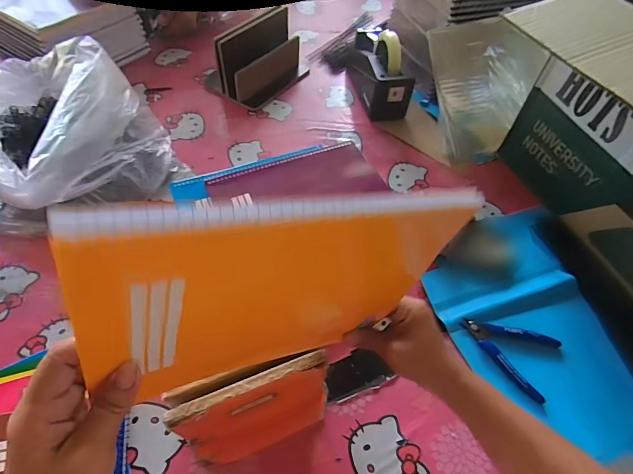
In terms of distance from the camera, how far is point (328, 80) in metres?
0.866

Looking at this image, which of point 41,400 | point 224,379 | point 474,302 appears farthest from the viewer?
point 474,302

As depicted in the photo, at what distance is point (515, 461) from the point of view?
316 mm

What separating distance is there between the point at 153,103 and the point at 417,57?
57.8cm

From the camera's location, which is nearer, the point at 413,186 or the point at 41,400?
the point at 41,400

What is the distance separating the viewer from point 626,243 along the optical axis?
20.49 inches

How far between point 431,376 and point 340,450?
6.06 inches

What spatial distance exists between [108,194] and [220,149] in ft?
0.701

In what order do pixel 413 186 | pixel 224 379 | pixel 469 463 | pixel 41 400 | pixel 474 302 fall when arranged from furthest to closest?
1. pixel 413 186
2. pixel 474 302
3. pixel 469 463
4. pixel 224 379
5. pixel 41 400

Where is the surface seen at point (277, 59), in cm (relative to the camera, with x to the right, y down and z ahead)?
(-8.3, -37.9, 80.7)

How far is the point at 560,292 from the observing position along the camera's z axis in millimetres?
538

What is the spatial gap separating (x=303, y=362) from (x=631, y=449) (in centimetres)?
40.1

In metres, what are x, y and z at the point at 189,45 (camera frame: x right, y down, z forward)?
(-0.300, -0.453, 0.893)

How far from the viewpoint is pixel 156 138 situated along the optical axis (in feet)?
2.036

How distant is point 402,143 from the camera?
2.415 ft

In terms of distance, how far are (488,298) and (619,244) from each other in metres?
0.196

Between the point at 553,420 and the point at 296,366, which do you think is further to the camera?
the point at 553,420

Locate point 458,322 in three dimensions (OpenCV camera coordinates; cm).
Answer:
(19.0, 11.4, 50.6)

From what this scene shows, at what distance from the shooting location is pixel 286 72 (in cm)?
85.2

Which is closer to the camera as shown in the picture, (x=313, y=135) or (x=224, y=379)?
(x=224, y=379)

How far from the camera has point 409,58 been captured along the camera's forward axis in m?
0.862

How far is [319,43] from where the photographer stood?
945 millimetres

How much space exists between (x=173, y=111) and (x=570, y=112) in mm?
688
